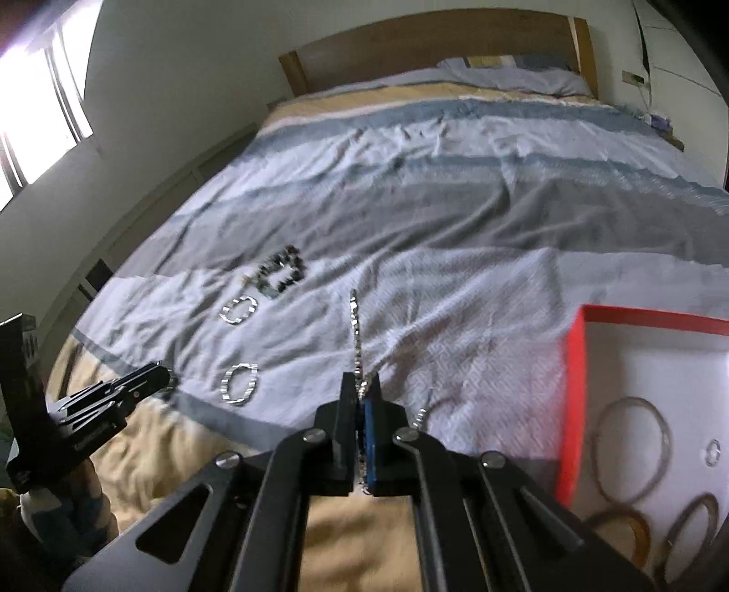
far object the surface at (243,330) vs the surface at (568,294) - the surface at (243,330)
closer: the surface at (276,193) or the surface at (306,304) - the surface at (306,304)
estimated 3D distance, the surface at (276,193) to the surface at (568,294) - 50.2 cm
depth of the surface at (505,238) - 23.8 cm
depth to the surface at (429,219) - 28.8 cm
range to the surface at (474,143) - 42.8 cm
